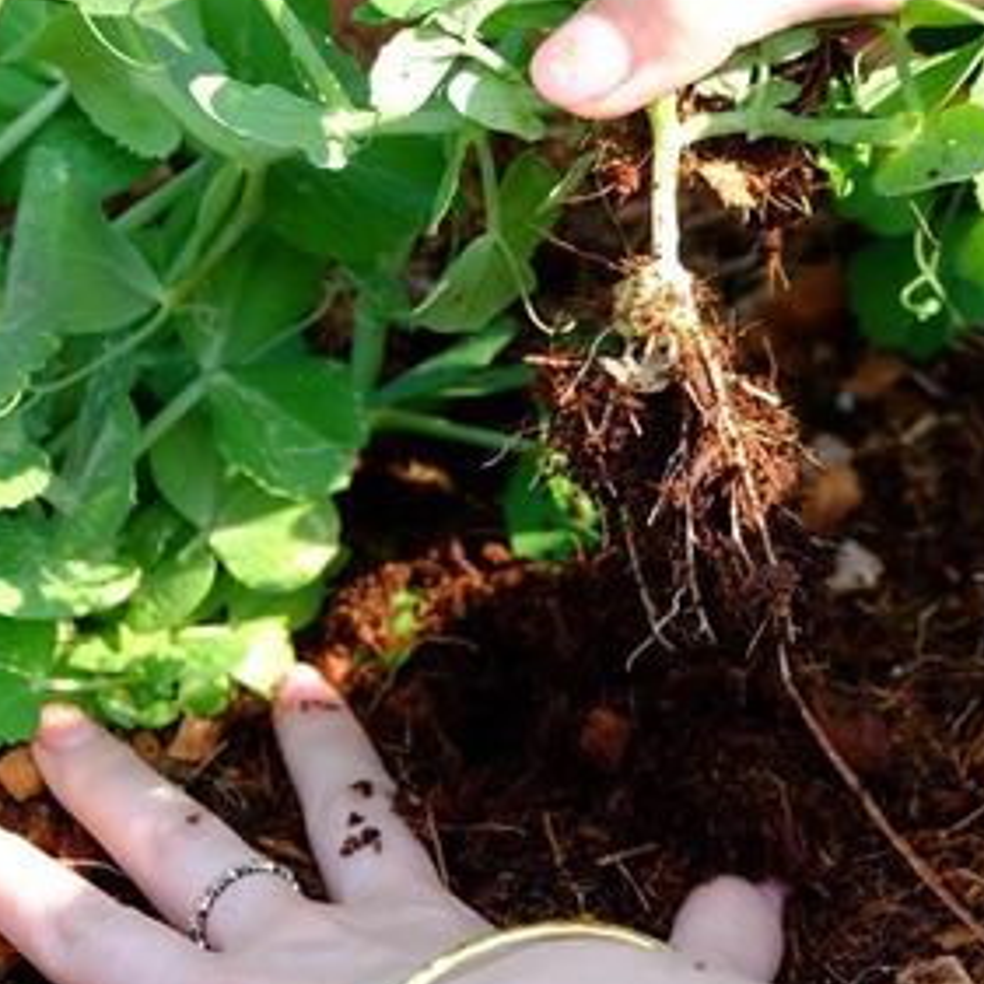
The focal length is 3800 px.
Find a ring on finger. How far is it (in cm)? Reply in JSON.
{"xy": [225, 884], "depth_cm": 72.1}
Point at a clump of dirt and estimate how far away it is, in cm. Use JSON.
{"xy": [684, 463], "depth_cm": 67.2}
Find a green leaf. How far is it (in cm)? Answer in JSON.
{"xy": [57, 281], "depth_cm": 69.2}
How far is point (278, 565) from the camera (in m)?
0.742
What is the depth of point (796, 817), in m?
0.741
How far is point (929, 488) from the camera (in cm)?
83.0
